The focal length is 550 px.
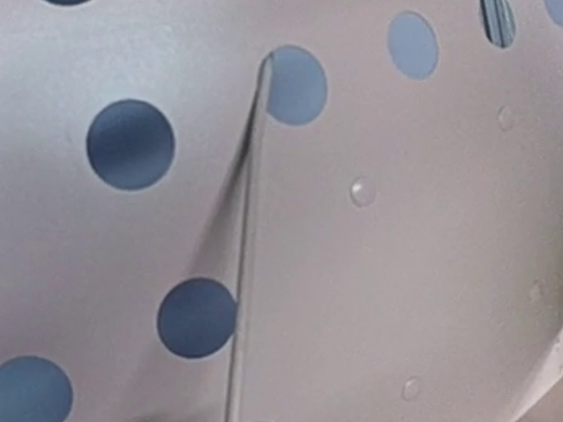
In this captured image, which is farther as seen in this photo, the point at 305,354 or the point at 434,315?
the point at 434,315

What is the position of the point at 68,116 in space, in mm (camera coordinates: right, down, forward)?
(-41, -19, 100)

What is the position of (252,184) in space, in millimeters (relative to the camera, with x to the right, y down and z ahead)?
(-6, -6, 119)

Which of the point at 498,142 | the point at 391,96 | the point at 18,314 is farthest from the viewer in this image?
the point at 498,142

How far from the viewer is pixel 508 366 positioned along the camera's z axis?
179mm

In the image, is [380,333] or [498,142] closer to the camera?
[380,333]

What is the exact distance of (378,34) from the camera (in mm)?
139

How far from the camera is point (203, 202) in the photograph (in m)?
0.115

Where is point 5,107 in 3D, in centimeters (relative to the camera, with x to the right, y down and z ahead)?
(-5.2, -2.0, 9.3)

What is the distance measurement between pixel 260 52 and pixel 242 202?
3.4 centimetres

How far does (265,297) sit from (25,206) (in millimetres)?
56

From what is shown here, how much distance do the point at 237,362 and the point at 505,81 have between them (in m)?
0.125

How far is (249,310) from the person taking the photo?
12.0 centimetres

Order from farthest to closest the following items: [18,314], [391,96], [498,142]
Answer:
[498,142]
[391,96]
[18,314]

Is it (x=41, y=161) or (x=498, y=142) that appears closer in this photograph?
(x=41, y=161)

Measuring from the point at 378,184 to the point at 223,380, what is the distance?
6.3 cm

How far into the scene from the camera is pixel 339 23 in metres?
0.133

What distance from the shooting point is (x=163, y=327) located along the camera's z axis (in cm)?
11.1

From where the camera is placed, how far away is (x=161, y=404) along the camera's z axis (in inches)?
4.42

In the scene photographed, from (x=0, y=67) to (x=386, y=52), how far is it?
0.096 m

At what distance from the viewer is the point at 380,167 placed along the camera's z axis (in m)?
0.141

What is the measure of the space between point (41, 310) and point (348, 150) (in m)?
0.081

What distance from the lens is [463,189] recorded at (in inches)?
6.27
